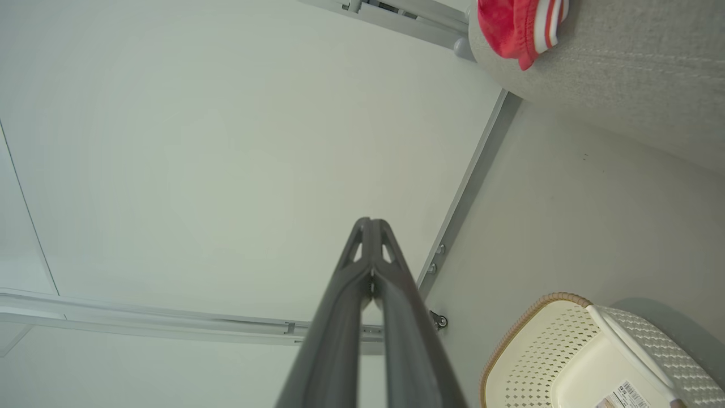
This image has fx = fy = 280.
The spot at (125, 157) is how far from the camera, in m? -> 0.533 meters
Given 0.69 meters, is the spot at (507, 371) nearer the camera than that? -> yes
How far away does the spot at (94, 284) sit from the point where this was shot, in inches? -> 26.4 inches
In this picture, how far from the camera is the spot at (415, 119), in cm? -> 58.3 centimeters
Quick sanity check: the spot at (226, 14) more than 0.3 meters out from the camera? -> yes
